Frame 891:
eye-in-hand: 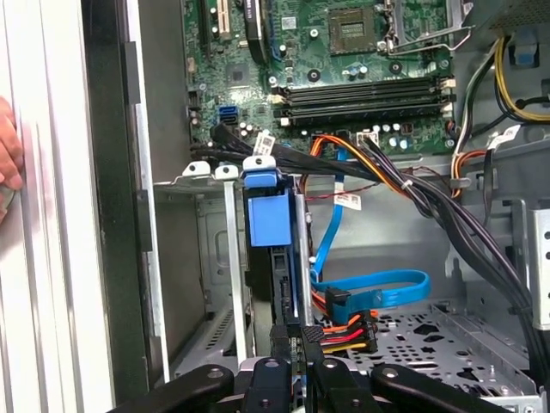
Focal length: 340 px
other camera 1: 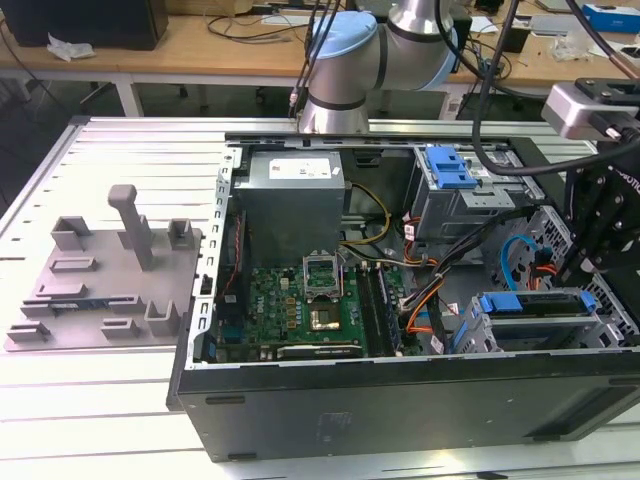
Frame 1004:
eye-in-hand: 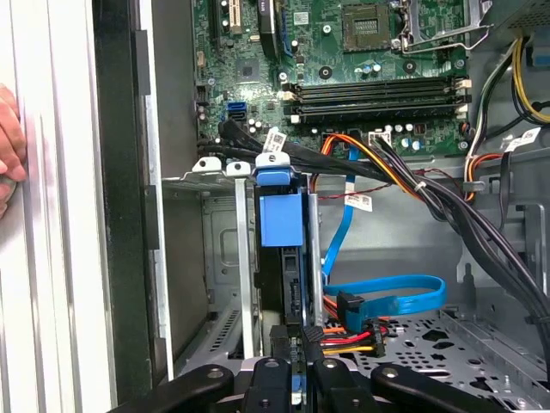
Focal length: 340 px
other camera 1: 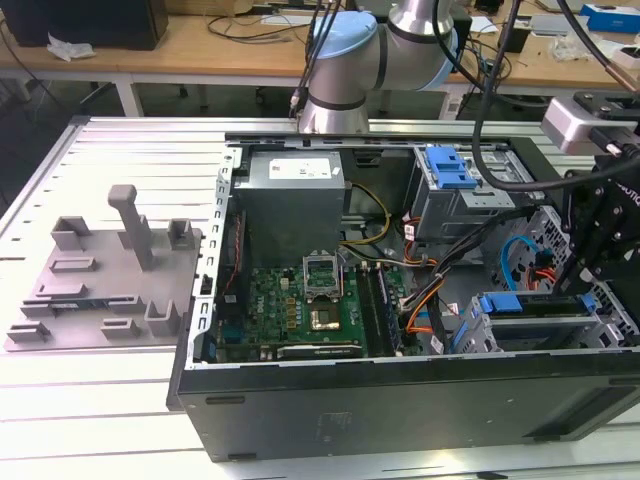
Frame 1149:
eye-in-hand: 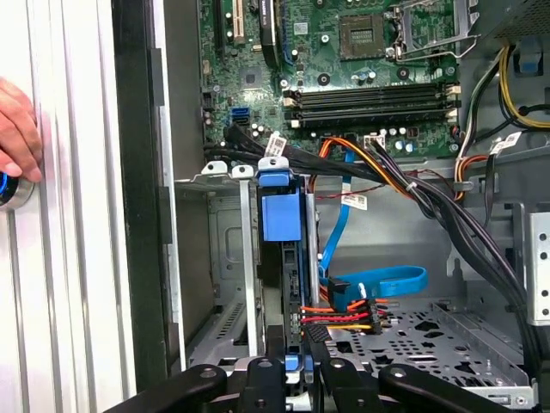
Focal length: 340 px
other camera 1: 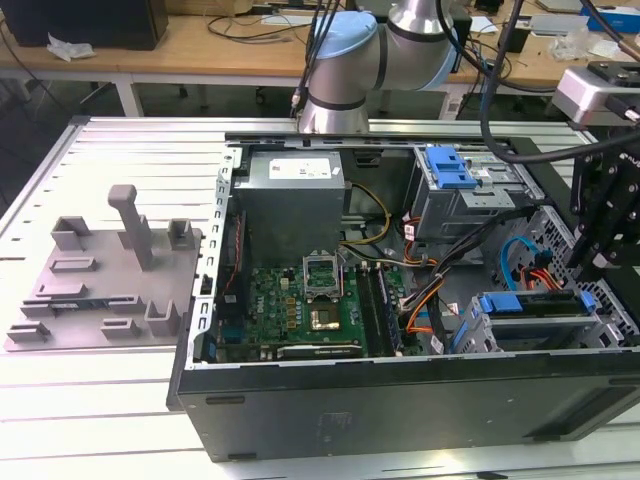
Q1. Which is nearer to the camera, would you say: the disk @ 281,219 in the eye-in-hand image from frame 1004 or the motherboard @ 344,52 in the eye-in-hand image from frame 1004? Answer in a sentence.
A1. Comparing the disk @ 281,219 in the eye-in-hand image from frame 1004 and the motherboard @ 344,52 in the eye-in-hand image from frame 1004, the smaller distance from the camera belongs to the disk.

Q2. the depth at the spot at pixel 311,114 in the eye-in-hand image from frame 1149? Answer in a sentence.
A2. The spot at pixel 311,114 in the eye-in-hand image from frame 1149 appears at a camera distance of 32.4 cm.

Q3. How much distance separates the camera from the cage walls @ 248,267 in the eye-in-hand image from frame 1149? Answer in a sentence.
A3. The range from the camera to the cage walls @ 248,267 in the eye-in-hand image from frame 1149 is 20.0 cm.

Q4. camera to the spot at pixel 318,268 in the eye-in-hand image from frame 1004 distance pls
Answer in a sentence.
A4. The spot at pixel 318,268 in the eye-in-hand image from frame 1004 sits 18.6 cm from the camera.

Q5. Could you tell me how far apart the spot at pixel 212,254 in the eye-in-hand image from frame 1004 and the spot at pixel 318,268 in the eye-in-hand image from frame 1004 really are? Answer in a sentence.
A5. The Euclidean distance from the spot at pixel 212,254 in the eye-in-hand image from frame 1004 to the spot at pixel 318,268 in the eye-in-hand image from frame 1004 measures 17.1 cm.

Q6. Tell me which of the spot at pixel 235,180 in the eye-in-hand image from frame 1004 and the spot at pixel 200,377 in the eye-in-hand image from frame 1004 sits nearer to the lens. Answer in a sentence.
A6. Between the spot at pixel 200,377 in the eye-in-hand image from frame 1004 and the spot at pixel 235,180 in the eye-in-hand image from frame 1004, the nearer to the camera turns out to be the spot at pixel 200,377 in the eye-in-hand image from frame 1004.

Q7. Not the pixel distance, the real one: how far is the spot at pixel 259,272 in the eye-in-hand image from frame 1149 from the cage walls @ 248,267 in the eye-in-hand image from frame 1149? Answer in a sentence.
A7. The direct distance between the spot at pixel 259,272 in the eye-in-hand image from frame 1149 and the cage walls @ 248,267 in the eye-in-hand image from frame 1149 works out to 0.7 cm.

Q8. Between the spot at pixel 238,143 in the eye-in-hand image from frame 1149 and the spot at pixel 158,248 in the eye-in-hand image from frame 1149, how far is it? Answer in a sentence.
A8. The distance separating the spot at pixel 158,248 in the eye-in-hand image from frame 1149 and the spot at pixel 238,143 in the eye-in-hand image from frame 1149 is roughly 13.4 cm.

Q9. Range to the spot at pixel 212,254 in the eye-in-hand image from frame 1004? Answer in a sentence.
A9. The picture puts the spot at pixel 212,254 in the eye-in-hand image from frame 1004 at a depth of 33.5 cm.

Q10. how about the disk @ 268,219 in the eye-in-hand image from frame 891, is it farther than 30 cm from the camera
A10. no

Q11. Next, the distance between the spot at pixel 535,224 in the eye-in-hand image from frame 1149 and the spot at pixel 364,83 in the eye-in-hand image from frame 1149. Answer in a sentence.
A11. Measured point to point, the spot at pixel 535,224 in the eye-in-hand image from frame 1149 and the spot at pixel 364,83 in the eye-in-hand image from frame 1149 are 20.3 cm apart.

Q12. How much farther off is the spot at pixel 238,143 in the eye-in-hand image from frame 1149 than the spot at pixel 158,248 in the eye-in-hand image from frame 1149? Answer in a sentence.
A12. How much farther the spot at pixel 238,143 in the eye-in-hand image from frame 1149 is than the spot at pixel 158,248 in the eye-in-hand image from frame 1149 from the camera: 10.4 cm.

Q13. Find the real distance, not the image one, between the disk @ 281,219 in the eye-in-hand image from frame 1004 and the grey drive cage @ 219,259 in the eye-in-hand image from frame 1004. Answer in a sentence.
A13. The segment joining the disk @ 281,219 in the eye-in-hand image from frame 1004 and the grey drive cage @ 219,259 in the eye-in-hand image from frame 1004 has a length of 17.5 cm.

